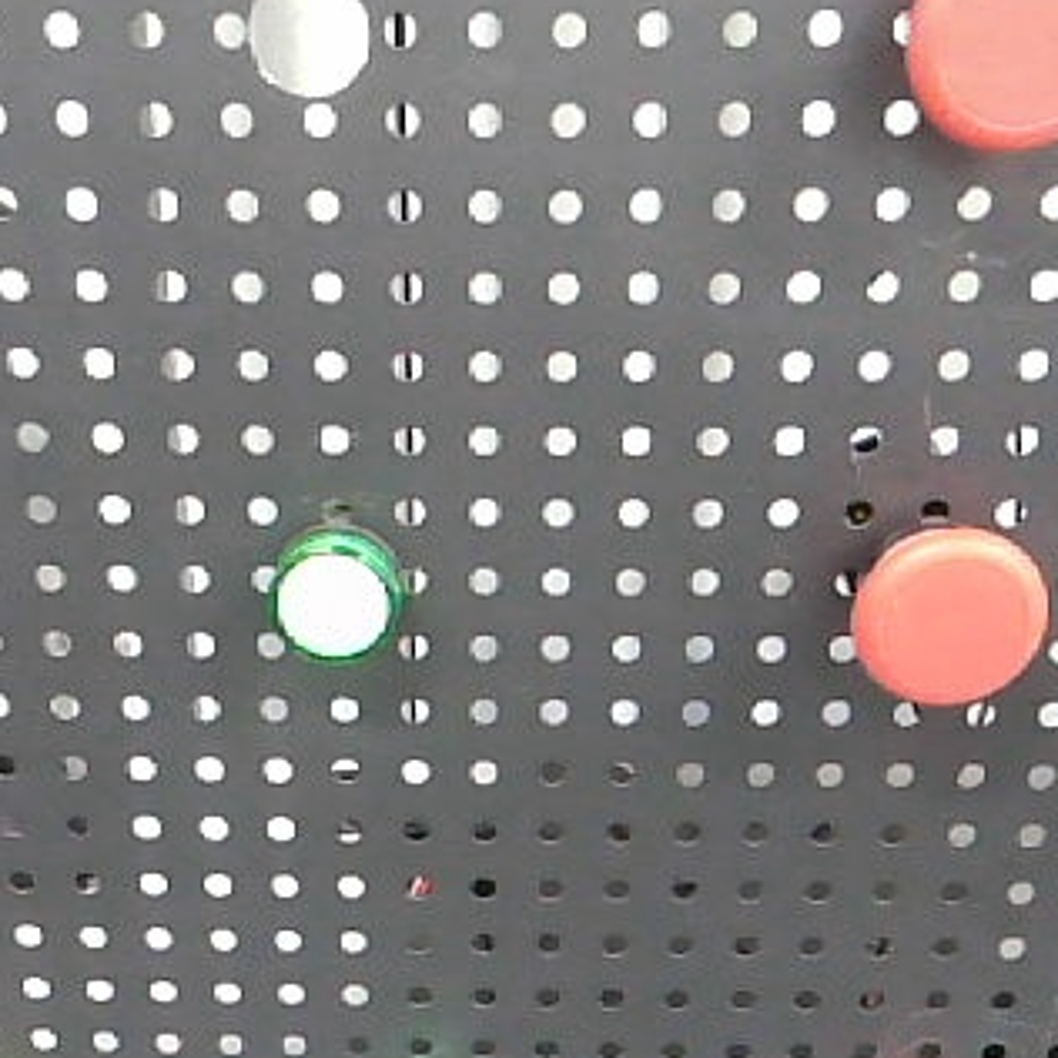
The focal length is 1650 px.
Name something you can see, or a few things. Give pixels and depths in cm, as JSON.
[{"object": "green illuminated push button", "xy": [336, 594], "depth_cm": 34.6}, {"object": "black perforated pegboard panel", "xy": [259, 731], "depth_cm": 37.4}]
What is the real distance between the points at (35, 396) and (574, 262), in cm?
11.4
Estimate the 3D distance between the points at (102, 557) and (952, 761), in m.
0.19
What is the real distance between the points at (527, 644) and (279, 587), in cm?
5.6
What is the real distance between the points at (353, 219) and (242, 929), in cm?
16.9
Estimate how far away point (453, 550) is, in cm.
35.4
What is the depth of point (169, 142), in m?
0.32
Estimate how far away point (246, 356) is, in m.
0.34
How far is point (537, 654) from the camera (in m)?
0.36
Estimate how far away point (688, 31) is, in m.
0.31
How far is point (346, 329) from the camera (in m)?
0.33
